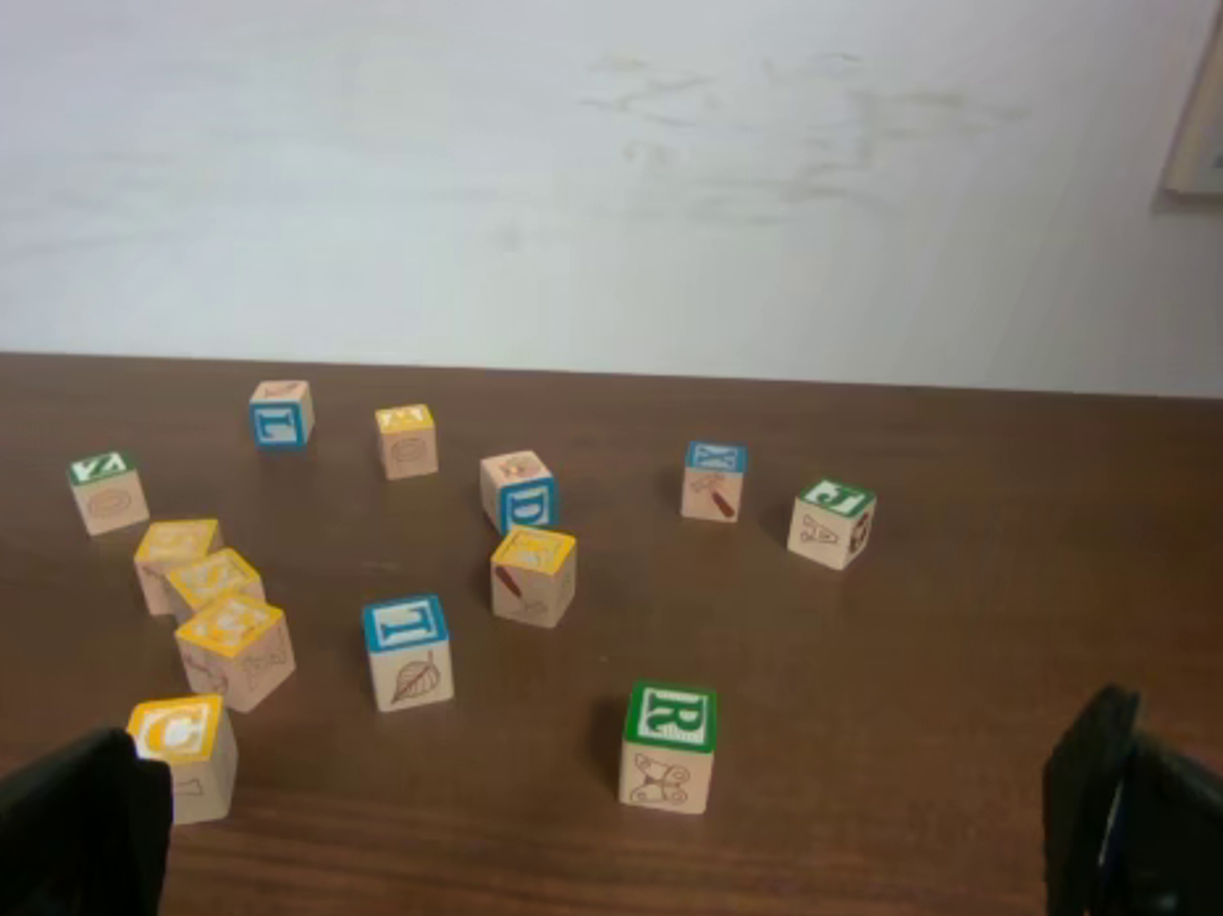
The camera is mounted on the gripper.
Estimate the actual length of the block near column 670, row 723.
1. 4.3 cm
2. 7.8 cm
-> 1.
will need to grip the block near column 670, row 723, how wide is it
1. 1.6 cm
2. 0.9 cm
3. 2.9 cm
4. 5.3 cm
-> 3.
